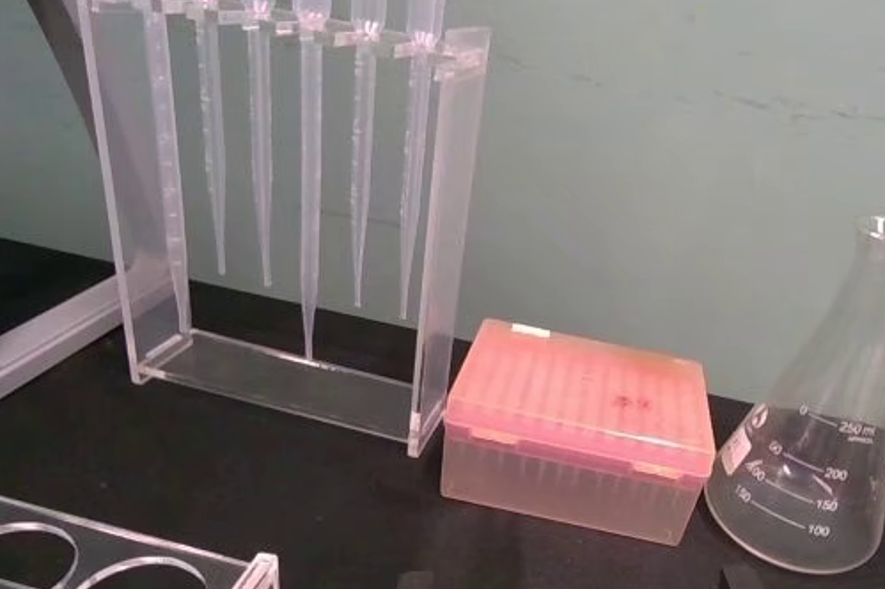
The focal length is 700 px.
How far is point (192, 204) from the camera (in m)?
0.760
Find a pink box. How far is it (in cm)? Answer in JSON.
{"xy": [577, 428], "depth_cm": 29.6}
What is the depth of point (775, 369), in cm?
75.7
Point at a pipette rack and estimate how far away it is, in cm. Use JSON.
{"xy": [286, 210], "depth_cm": 74.7}
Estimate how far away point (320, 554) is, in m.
0.282
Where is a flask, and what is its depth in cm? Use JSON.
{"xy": [825, 417], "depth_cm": 29.2}
